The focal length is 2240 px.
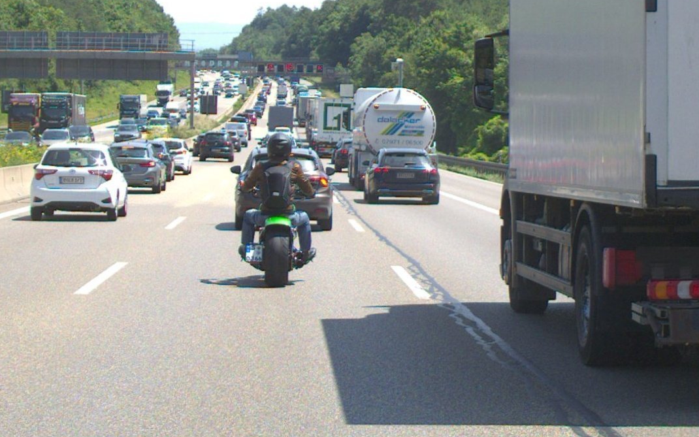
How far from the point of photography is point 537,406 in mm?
13274

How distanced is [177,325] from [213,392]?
4938 millimetres

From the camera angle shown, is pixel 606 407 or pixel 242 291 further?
pixel 242 291

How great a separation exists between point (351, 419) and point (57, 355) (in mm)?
3898

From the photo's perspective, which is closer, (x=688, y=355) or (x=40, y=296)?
(x=688, y=355)

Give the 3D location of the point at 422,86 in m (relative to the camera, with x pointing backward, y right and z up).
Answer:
(-72.11, 2.37, 4.22)

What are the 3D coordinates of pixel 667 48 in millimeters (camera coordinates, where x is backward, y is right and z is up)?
(-12535, 1781, 948)

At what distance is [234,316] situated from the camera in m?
19.6

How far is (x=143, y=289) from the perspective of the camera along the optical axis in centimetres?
2304

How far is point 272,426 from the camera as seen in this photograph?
1228cm

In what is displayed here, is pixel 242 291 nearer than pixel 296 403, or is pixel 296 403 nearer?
pixel 296 403

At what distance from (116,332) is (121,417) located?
5.38 metres

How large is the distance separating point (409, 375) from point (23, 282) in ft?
31.5

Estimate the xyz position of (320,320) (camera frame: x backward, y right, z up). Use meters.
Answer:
(-19.36, -0.25, -0.88)

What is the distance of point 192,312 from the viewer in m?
20.2

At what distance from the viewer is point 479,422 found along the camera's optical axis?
491 inches

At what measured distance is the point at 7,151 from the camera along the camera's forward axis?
184 ft

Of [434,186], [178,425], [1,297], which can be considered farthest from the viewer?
[434,186]

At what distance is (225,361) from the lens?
1572 cm

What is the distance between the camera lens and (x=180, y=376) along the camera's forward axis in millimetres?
14705

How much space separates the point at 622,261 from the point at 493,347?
8.38 feet

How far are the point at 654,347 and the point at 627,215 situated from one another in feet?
2.88

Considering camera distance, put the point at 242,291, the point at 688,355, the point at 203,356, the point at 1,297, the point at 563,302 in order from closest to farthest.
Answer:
the point at 688,355
the point at 203,356
the point at 563,302
the point at 1,297
the point at 242,291
